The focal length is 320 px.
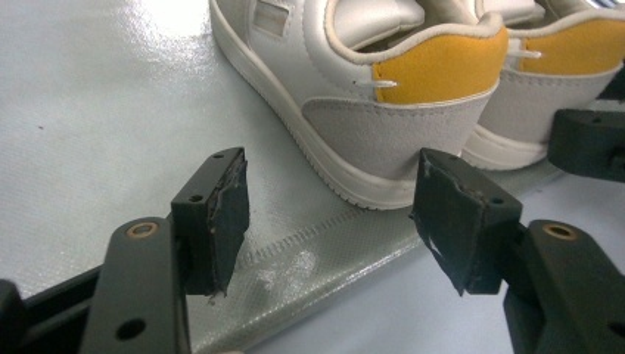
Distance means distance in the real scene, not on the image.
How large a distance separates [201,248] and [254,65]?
83 millimetres

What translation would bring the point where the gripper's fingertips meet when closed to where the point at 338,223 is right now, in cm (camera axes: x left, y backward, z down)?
(-0.5, -2.0, 2.3)

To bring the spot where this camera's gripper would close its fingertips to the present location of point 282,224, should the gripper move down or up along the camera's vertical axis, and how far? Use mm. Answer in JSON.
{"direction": "down", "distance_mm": 23}

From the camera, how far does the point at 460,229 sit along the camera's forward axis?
0.075m

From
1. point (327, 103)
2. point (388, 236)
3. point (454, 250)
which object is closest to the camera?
point (454, 250)

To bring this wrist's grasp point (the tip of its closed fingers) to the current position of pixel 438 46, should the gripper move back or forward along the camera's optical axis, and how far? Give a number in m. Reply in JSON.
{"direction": "back", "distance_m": 0.027}

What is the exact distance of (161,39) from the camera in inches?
6.30

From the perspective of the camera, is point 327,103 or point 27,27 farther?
point 27,27

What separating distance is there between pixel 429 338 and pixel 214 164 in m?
0.095

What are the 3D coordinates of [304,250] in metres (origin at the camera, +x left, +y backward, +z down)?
(0.003, -0.120, 0.027)

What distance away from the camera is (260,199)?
127mm

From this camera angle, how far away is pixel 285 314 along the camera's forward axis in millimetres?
105

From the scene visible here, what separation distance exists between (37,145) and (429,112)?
141 millimetres

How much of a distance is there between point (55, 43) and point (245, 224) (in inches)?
5.21

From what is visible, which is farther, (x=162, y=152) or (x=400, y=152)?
(x=162, y=152)

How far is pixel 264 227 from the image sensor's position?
0.399 ft

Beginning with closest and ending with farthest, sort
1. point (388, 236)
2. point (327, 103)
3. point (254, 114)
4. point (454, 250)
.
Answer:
1. point (454, 250)
2. point (327, 103)
3. point (388, 236)
4. point (254, 114)

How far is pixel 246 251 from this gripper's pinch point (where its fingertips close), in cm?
4.3

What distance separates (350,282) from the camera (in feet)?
0.377

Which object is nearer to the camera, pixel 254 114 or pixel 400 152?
pixel 400 152

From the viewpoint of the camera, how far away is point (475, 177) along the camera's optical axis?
0.078m

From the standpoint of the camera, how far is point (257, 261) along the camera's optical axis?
0.376ft

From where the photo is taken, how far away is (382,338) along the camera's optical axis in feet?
0.364

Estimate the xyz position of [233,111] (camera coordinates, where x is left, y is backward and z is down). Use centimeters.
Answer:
(3.6, -14.6, -3.0)

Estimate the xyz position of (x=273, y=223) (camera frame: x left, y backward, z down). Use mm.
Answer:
(15, -123, 18)

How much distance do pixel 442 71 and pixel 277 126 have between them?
8.0 cm

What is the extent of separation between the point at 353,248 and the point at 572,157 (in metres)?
0.088
